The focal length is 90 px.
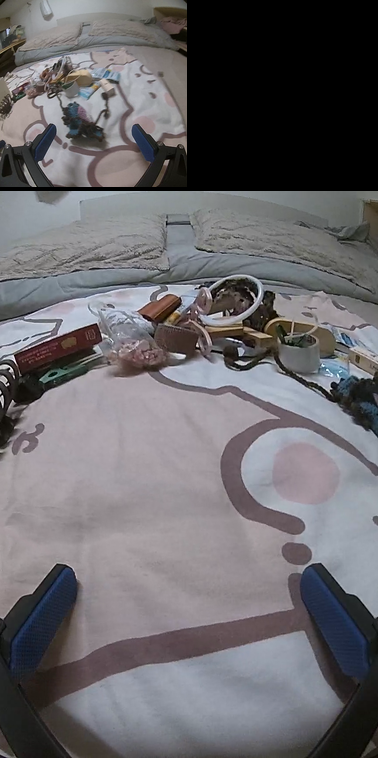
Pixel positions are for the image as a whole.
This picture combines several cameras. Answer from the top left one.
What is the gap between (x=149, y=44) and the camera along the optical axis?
64.2cm

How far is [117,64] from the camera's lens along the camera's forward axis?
352 mm

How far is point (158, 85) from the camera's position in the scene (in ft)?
0.68

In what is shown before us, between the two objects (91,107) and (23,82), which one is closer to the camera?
(91,107)

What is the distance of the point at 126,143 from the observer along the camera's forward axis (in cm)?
12.7

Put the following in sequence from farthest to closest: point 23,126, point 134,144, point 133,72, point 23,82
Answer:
1. point 23,82
2. point 133,72
3. point 23,126
4. point 134,144

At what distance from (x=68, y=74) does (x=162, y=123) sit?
277 millimetres

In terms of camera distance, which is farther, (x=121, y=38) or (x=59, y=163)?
(x=121, y=38)

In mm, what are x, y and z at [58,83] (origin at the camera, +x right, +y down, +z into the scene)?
(-111, -35, 266)

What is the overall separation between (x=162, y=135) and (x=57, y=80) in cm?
31.2

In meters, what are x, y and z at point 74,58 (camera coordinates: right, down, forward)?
(-0.103, -0.191, 0.449)

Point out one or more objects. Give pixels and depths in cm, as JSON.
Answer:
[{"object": "white cup", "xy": [72, 89], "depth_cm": 22.9}]

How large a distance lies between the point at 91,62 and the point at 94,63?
18mm

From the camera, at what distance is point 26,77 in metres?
0.41

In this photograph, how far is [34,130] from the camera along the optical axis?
0.532 feet

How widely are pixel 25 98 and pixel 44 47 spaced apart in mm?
682

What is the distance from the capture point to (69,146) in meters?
0.14

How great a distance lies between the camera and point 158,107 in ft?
0.53
